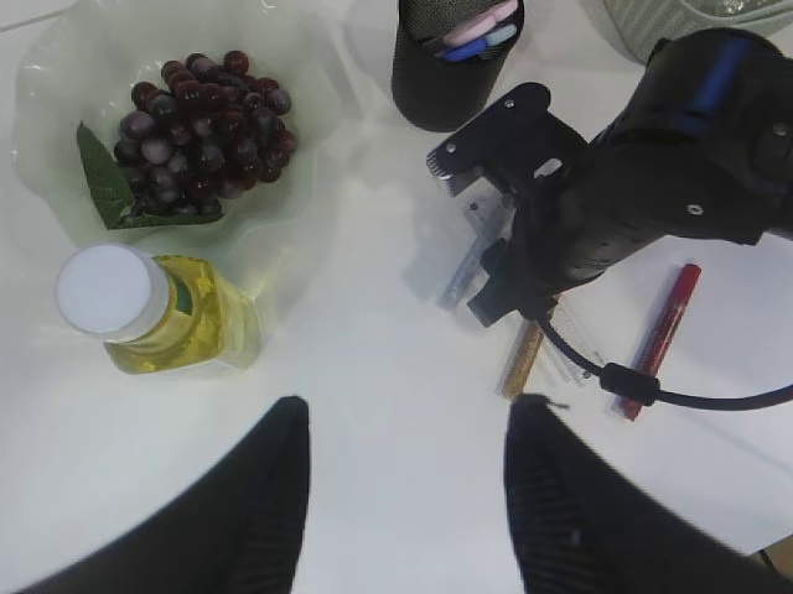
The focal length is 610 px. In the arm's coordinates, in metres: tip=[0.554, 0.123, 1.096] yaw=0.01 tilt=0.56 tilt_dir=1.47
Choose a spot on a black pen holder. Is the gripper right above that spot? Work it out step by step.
Black pen holder: pixel (441, 97)
Spot straight below the gripper: (368, 406)
Error right in the image ≈ 0.047 m
Error up in the image ≈ 0.219 m
Image right, in the arm's axes = (cos(yaw), sin(yaw)) = (cos(0.01), sin(0.01)) = (1.000, 0.010)
Image up, in the arm's axes = (-sin(yaw), cos(yaw)) = (-0.010, 1.000)
Move = error right × image right + error up × image up = 0.047 × (1.000, 0.010) + 0.219 × (-0.010, 1.000) = (0.045, 0.219) m
Target = tip + move = (0.554, 0.123) + (0.045, 0.219) = (0.599, 0.342) m
Length of the move = √(0.045² + 0.219²) = 0.224 m
Lined up (within 0.02 m)? 0.224 ≥ 0.02, so no
